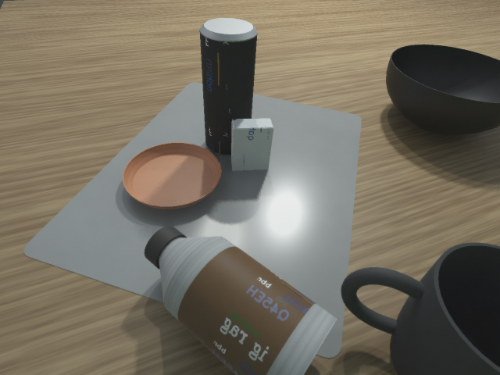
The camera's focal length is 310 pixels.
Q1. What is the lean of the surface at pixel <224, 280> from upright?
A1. Approx. 81 deg.

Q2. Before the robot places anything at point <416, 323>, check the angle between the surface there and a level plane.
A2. Approx. 88 deg.

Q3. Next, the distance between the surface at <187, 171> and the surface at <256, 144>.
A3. Approx. 3 inches.

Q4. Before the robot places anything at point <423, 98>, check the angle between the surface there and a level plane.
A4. Approx. 84 deg.

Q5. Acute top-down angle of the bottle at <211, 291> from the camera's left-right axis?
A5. Approx. 39 deg.

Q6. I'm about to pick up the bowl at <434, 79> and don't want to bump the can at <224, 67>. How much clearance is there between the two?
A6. Approx. 8 inches.

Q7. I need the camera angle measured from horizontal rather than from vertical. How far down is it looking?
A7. Approx. 44 deg.

